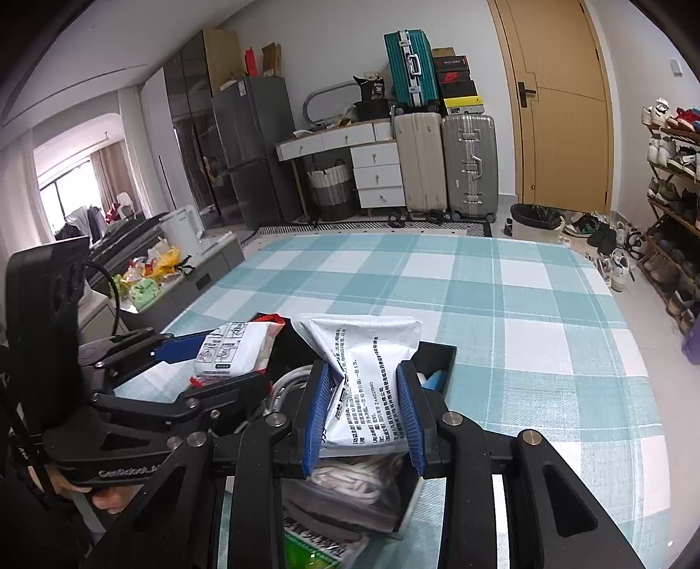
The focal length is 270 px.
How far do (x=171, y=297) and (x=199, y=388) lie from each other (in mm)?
872

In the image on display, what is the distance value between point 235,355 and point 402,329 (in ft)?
0.325

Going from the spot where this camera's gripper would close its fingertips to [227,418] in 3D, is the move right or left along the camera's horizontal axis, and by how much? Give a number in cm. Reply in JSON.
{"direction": "left", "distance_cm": 7.3}

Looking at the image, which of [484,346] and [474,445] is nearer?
[474,445]

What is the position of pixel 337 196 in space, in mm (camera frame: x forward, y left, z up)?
(1880, 185, 786)

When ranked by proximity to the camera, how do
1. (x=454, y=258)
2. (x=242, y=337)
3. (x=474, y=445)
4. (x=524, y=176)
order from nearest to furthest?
(x=474, y=445)
(x=242, y=337)
(x=454, y=258)
(x=524, y=176)

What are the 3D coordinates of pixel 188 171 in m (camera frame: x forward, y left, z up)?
(2.208, 1.878, 1.414)

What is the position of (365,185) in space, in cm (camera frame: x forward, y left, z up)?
(175.7, -2.4, 81.8)

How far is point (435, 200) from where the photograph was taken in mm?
1629

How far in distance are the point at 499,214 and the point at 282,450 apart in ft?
6.259

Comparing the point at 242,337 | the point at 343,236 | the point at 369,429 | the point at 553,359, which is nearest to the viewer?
the point at 369,429

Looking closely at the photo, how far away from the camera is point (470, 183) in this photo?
1452 millimetres

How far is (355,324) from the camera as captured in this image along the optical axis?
12.8 centimetres

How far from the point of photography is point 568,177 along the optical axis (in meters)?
1.467

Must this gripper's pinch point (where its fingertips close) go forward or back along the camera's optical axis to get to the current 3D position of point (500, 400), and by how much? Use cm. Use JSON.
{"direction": "forward", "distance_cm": 6.5}

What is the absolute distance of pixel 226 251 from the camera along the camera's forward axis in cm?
100.5

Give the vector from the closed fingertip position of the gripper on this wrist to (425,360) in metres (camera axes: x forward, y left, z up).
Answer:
(0.042, -0.041, -0.002)

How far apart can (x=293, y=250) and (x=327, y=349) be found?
0.447 meters

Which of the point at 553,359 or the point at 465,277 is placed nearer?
the point at 553,359

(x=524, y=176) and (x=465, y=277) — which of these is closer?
(x=465, y=277)

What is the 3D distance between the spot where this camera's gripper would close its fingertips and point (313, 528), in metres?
0.119

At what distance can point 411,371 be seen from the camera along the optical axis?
0.111m

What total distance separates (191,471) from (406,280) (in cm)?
34.5

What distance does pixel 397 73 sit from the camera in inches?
49.93

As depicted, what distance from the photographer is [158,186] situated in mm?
2380

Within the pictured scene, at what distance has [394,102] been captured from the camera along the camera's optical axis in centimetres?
147.0

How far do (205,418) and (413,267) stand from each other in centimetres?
34.6
